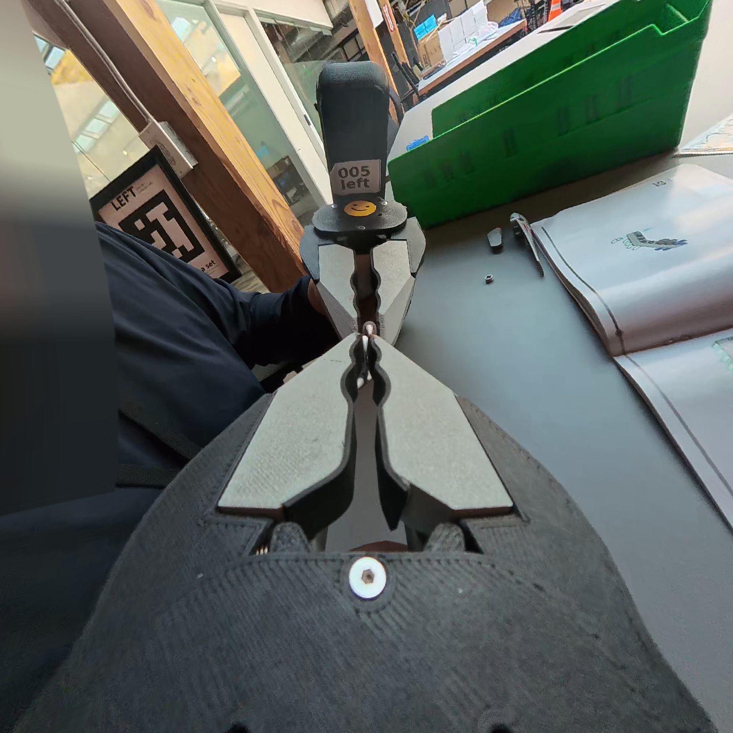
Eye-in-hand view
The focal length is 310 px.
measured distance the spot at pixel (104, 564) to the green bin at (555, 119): 53.2 centimeters.
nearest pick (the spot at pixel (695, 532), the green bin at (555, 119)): The spot at pixel (695, 532).
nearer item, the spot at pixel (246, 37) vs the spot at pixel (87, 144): The spot at pixel (87, 144).
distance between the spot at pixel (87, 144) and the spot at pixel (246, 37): 229.6 centimeters.
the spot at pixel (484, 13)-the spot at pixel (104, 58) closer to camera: The spot at pixel (104, 58).
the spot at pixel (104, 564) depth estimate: 21.4 centimeters.
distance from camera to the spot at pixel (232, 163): 84.4 centimeters.
